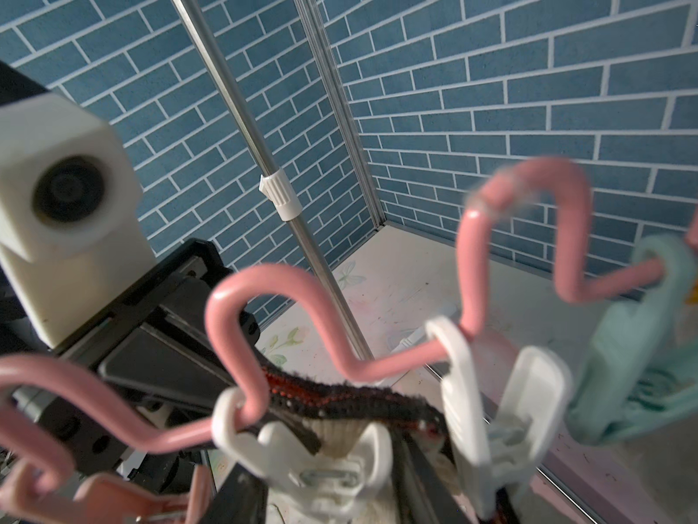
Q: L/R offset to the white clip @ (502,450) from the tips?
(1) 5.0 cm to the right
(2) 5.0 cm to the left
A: (1) 5.0 cm to the right
